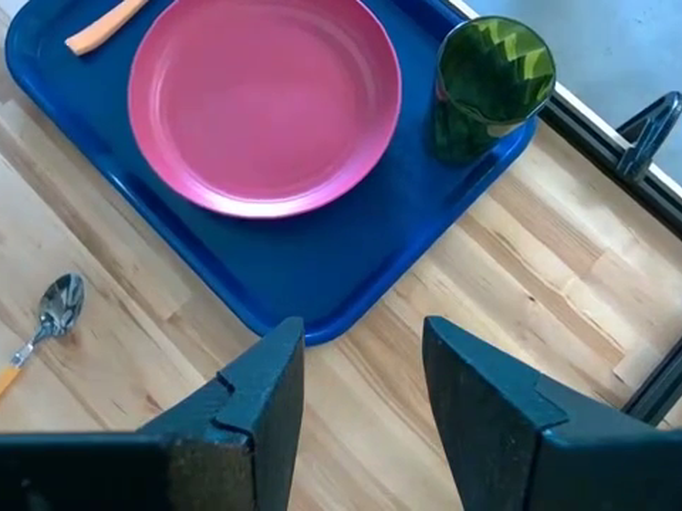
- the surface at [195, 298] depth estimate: 0.425 m
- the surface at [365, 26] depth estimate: 0.439 m
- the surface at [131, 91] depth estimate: 0.419 m
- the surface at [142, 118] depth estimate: 0.420 m
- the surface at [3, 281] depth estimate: 0.420 m
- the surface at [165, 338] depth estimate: 0.417 m
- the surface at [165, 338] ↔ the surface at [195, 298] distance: 0.045 m
